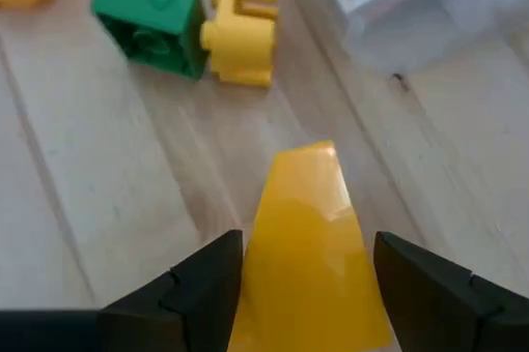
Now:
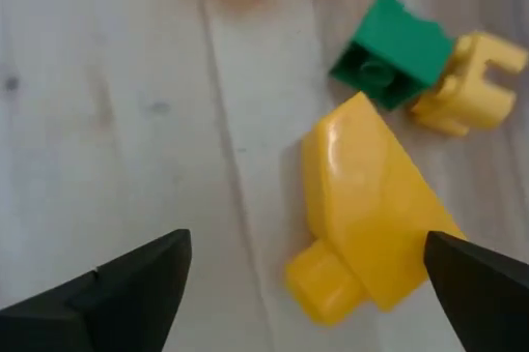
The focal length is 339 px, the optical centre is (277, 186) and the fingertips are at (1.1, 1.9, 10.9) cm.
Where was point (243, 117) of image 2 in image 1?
[48, 122]
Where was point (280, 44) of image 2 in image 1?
[76, 44]
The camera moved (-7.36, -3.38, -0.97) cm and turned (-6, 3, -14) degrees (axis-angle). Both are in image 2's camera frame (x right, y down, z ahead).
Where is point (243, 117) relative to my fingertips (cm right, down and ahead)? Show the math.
Same point in image 1: (48, 122)
Lens distortion: small
With the camera's turn undone = (48, 122) rotated by (6, -3, 14) degrees = (41, 21)
Disparity in x = 41 - 243 = -202 px
Pixels from centre = 41 - 277 = -236 px
Depth = (focal length * move right - pixels from centre * move ahead) / disparity = (339 * (-7.36) - (-236) * (-0.97)) / (-202) = (-2495.04 - 228.92) / (-202) = -2723.96 / (-202) = 13.5 cm
Right of the camera = (x - centre x) * depth / focal length = (243 - 277) * 13.5 / 339 = -1.4 cm
Down from the camera = (y - centre y) * depth / focal length = (117 - 186) * 13.5 / 339 = -2.7 cm
From the fingertips = (right, down, depth) - fingertips = (-1.4, -2.7, 13.5) - (1.1, 1.9, 10.9) = (-2.5, -4.6, 2.6) cm
Between the fingers? no
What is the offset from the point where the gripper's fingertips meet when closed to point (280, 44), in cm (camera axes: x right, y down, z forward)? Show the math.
Same point in image 1: (76, 44)
Lens distortion: small
With the camera's turn undone = (76, 44) rotated by (6, -3, 14) degrees = (87, -57)
Disparity in x = 87 - 280 = -193 px
Pixels from centre = 87 - 277 = -190 px
Depth = (focal length * move right - pixels from centre * move ahead) / disparity = (339 * (-7.36) - (-190) * (-0.97)) / (-193) = (-2495.04 - 184.3) / (-193) = -2679.34 / (-193) = 13.9 cm
Right of the camera = (x - centre x) * depth / focal length = (280 - 277) * 13.9 / 339 = 0.1 cm
Down from the camera = (y - centre y) * depth / focal length = (44 - 186) * 13.9 / 339 = -5.8 cm
From the fingertips = (right, down, depth) - fingertips = (0.1, -5.8, 13.9) - (1.1, 1.9, 10.9) = (-1.0, -7.7, 3.0) cm
Between the fingers? no
